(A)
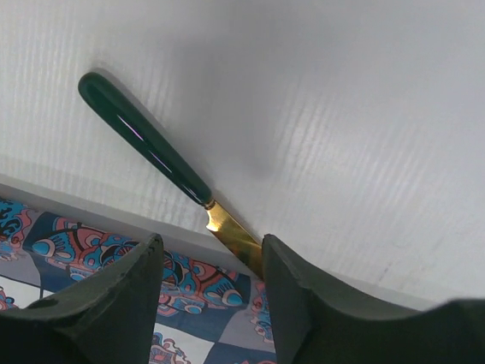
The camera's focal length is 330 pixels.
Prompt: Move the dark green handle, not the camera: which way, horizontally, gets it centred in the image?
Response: right

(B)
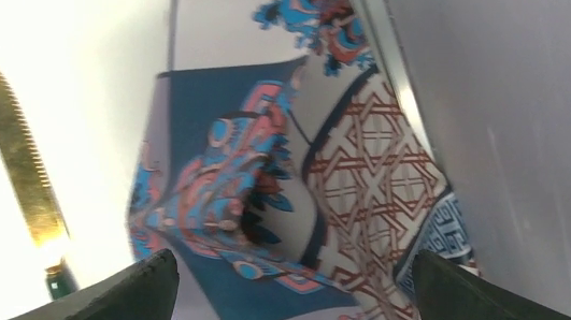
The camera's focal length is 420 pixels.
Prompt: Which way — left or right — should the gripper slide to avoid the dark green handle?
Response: right

